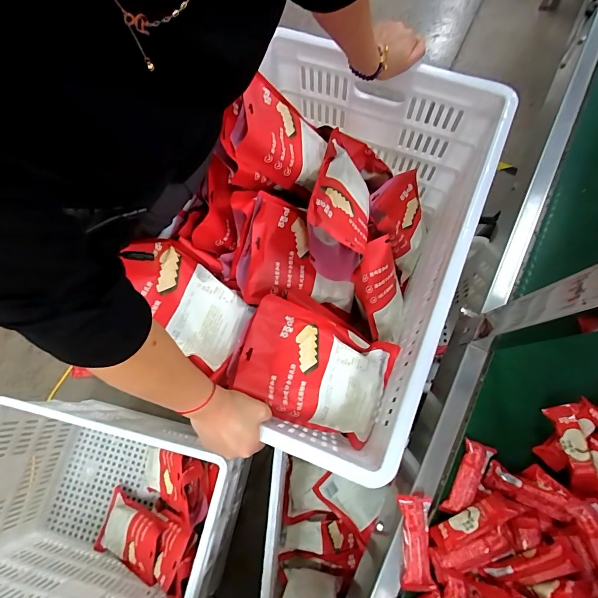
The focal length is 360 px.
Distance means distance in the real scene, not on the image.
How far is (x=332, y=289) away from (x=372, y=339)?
5.73 inches

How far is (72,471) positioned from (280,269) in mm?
1141

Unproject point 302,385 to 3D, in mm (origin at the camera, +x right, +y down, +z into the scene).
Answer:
(5, 134, 561)

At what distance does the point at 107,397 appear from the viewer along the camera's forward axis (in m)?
1.318

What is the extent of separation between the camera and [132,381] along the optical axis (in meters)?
0.328

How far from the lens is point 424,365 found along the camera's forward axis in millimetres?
510

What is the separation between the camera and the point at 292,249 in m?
0.635

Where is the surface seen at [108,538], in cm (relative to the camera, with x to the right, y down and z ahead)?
(-58.2, 73.3, 110.6)

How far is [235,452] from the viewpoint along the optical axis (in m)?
0.467

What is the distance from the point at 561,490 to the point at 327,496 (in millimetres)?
537

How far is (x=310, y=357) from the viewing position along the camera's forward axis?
1.887 feet

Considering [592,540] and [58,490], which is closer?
[592,540]

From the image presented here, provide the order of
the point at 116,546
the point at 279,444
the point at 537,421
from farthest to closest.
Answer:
the point at 116,546 > the point at 537,421 > the point at 279,444

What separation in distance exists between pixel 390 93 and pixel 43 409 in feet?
3.677

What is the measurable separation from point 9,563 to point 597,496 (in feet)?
4.595

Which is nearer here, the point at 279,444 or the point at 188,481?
the point at 279,444

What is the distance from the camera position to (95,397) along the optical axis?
1.316m

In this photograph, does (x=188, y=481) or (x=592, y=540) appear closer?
(x=592, y=540)

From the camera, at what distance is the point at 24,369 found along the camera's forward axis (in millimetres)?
1361

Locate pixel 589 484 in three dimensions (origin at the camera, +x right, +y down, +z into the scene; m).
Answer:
(0.486, 0.310, 0.604)

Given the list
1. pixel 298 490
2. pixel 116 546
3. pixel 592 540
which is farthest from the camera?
pixel 116 546

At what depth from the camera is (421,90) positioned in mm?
652

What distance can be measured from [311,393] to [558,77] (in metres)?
0.970
